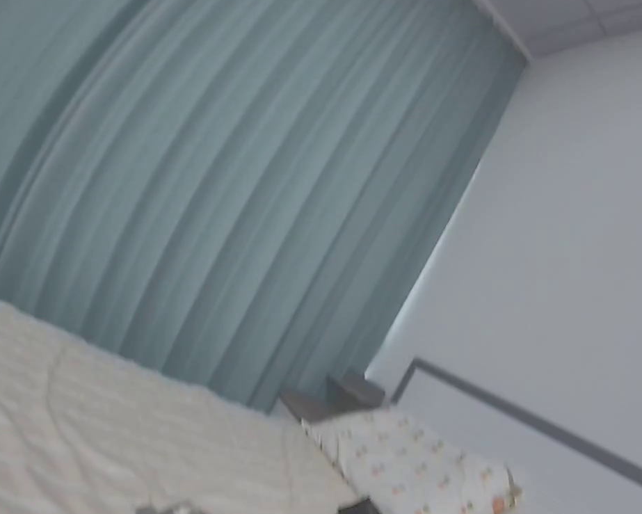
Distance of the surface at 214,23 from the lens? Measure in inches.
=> About 54.5 in.
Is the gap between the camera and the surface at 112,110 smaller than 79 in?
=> Yes.
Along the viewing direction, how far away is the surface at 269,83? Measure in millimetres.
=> About 1486 mm.
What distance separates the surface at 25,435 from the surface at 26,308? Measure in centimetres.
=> About 92.5 cm.
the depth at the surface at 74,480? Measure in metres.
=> About 0.420 m.
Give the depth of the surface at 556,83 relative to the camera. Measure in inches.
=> About 68.7 in.
